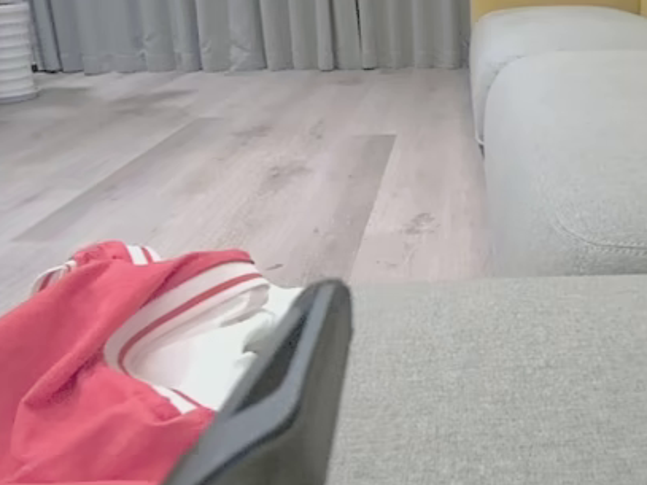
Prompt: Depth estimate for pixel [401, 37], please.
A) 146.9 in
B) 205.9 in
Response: A

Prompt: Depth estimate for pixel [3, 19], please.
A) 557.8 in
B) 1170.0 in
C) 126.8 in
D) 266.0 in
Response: C

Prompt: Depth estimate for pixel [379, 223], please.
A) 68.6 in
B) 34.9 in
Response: A

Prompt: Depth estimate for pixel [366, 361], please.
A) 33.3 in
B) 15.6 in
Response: B

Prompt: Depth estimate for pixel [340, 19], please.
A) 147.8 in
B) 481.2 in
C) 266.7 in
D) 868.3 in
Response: A

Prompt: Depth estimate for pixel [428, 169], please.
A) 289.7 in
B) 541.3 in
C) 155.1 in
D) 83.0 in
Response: D

